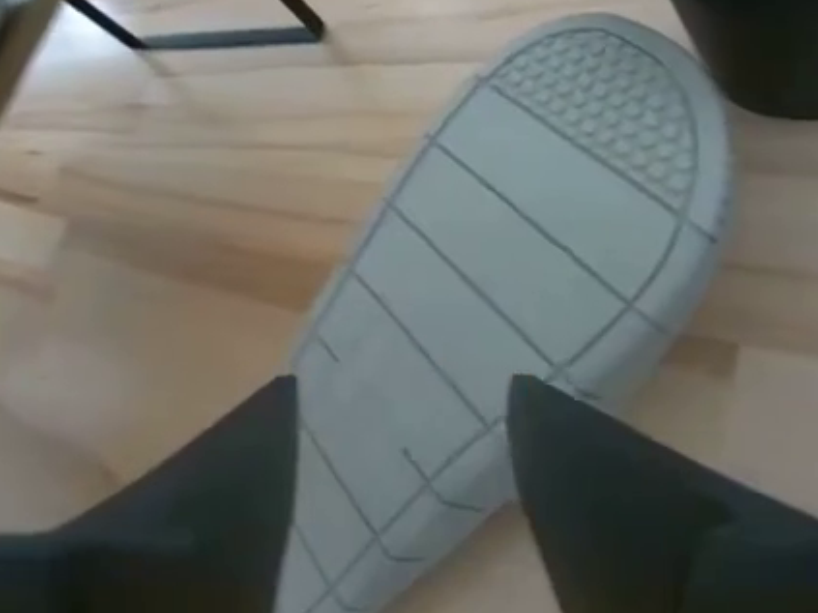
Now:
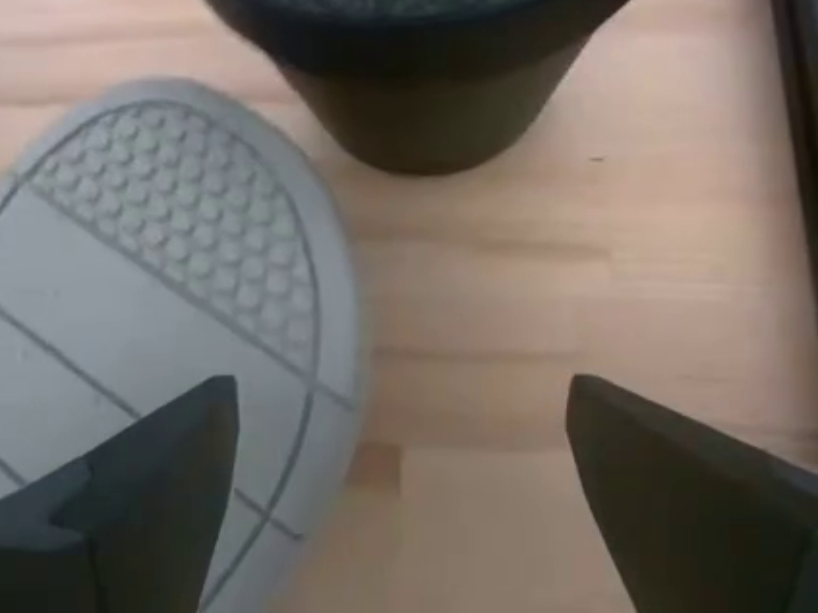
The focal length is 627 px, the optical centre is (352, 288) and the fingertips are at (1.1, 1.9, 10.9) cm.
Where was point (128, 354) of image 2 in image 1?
[545, 193]
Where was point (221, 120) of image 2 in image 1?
[632, 39]
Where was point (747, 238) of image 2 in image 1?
out of view
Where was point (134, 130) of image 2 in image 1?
[566, 47]
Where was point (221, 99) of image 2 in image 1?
[633, 25]
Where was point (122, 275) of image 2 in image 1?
[548, 142]
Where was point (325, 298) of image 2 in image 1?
[702, 161]
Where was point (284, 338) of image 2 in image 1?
[665, 187]
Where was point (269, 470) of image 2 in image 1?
[639, 275]
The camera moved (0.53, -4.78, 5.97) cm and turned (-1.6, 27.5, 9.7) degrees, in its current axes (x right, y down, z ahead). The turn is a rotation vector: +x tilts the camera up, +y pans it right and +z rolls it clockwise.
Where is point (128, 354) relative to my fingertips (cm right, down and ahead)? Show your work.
In image 1: (545, 193)
Lens distortion: small
Corrected for the turn = (545, 193) rotated by (1.6, -27.5, -9.7) degrees = (219, 172)
Shift in y = 172 - 354 = -182 px
Pixels from centre = 172 - 288 = -116 px
Depth = (focal length × move down - pixels from centre × move ahead) / shift = (627 × (-4.78) - (-116) × 5.97) / (-182) = (-2997.06 - (-692.52)) / (-182) = -2304.54 / (-182) = 12.7 cm
Right of the camera = (x - centre x) × depth / focal length = (128 - 352) × 12.7 / 627 = -4.5 cm
Down from the camera = (y - centre y) × depth / focal length = (354 - 288) × 12.7 / 627 = 1.3 cm
From the fingertips = (right, down, depth) - fingertips = (-4.5, 1.3, 12.7) - (1.1, 1.9, 10.9) = (-5.6, -0.6, 1.8) cm
Would closing now pinch that exact spot? no
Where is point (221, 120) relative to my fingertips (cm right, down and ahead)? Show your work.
In image 1: (632, 39)
Lens distortion: small
Corrected for the turn = (632, 39) rotated by (1.6, -27.5, -9.7) degrees = (273, 21)
Shift in y = 21 - 120 = -99 px
Pixels from centre = 21 - 288 = -267 px
Depth = (focal length × move down - pixels from centre × move ahead) / shift = (627 × (-4.78) - (-267) × 5.97) / (-99) = (-2997.06 - (-1593.99)) / (-99) = -1403.07 / (-99) = 14.2 cm
Right of the camera = (x - centre x) × depth / focal length = (221 - 352) × 14.2 / 627 = -3.0 cm
Down from the camera = (y - centre y) × depth / focal length = (120 - 288) × 14.2 / 627 = -3.8 cm
From the fingertips = (right, down, depth) - fingertips = (-3.0, -3.8, 14.2) - (1.1, 1.9, 10.9) = (-4.1, -5.7, 3.3) cm
Would closing now pinch that exact spot? no
